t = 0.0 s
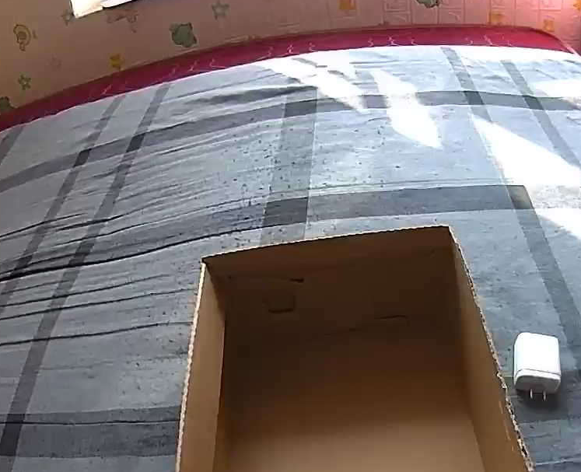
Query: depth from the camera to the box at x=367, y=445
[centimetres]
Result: about 36.7cm
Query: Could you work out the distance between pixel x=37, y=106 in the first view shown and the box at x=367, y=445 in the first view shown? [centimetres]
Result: about 150.5cm
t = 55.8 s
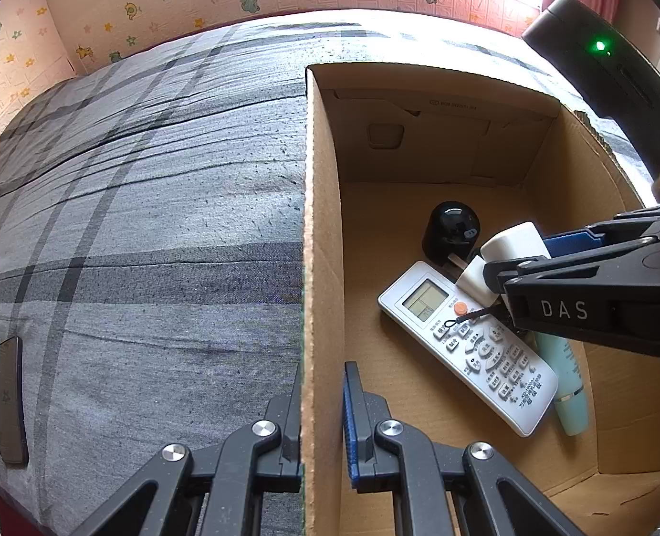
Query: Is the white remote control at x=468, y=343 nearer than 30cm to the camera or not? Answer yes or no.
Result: yes
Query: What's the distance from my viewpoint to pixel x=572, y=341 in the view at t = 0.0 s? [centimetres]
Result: about 40.9cm
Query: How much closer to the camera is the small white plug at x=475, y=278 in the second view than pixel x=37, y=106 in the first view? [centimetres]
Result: 121.8cm
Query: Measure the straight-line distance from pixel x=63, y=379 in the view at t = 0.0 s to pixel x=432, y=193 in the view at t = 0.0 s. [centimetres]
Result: about 51.4cm
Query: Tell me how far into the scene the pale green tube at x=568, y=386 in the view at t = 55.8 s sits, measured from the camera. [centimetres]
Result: about 13.4cm
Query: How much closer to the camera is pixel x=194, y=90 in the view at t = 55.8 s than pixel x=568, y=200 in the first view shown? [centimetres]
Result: 16.6cm
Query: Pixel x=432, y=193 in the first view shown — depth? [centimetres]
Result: about 62.0cm
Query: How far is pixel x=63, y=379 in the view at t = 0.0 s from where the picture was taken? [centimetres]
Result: about 49.0cm
